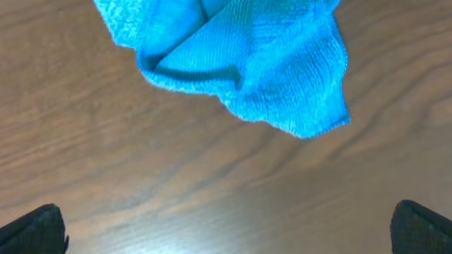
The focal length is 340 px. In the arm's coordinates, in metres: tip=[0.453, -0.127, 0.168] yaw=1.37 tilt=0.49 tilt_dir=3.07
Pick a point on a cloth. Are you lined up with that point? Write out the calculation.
Cloth: pixel (218, 9)
Going straight down, the gripper lands at: (237, 163)
Gap right in the image ~ -0.010 m
Gap up in the image ~ 0.101 m
Image right, in the arm's axes = (cos(yaw), sin(yaw)) = (cos(1.37), sin(1.37)) = (0.199, 0.980)
Image up, in the arm's axes = (-sin(yaw), cos(yaw)) = (-0.980, 0.199)
Move = gap right * image right + gap up * image up = -0.010 * (0.199, 0.980) + 0.101 * (-0.980, 0.199) = (-0.101, 0.010) m
Target = tip + move = (0.453, -0.127) + (-0.101, 0.010) = (0.352, -0.117) m
Length of the move = sqrt((-0.101)**2 + 0.010**2) = 0.101 m
Lined up (within 0.02 m)? 0.101 >= 0.02, so no
